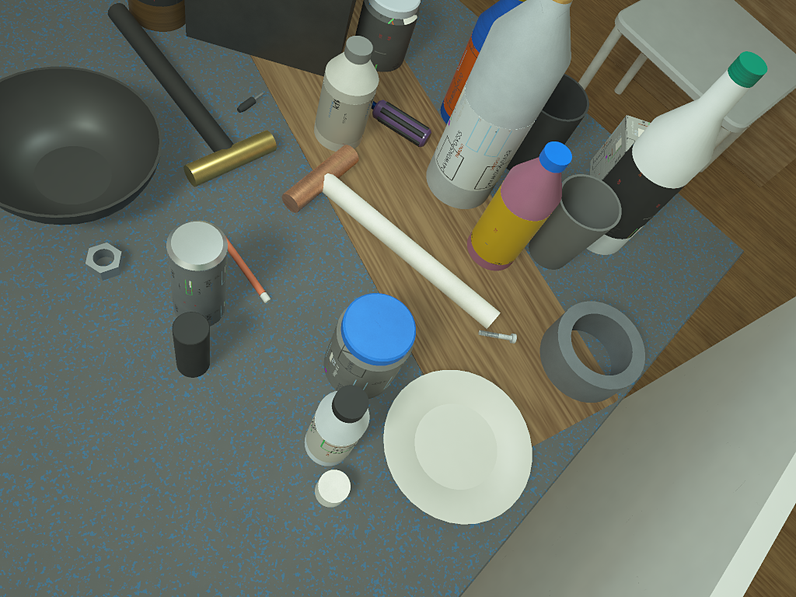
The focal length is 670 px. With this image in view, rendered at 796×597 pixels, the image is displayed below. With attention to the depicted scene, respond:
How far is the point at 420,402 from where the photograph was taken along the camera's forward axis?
720 mm

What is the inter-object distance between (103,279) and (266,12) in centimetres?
38.3

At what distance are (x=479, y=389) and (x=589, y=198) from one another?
0.272 m

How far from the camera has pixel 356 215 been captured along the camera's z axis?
0.799 m

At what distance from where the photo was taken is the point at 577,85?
855mm

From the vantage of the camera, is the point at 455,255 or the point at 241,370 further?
the point at 455,255

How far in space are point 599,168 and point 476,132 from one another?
0.253 m

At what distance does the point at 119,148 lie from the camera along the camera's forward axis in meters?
0.771

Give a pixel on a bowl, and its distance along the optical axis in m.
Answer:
[73, 144], 0.766 m

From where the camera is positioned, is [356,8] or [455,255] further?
[356,8]

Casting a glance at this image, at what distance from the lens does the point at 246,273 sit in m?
0.743

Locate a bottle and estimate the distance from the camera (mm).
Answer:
[673, 151], 718 mm

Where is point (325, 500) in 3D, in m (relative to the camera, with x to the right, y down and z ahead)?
(-0.069, 0.193, 0.641)

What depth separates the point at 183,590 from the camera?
1.961 feet

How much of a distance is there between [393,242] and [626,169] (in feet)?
0.922

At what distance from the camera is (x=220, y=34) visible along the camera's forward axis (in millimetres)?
870

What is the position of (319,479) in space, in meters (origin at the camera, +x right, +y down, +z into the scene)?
(-0.075, 0.173, 0.646)

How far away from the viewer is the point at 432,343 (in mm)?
766

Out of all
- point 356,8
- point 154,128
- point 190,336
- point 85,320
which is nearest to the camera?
point 190,336
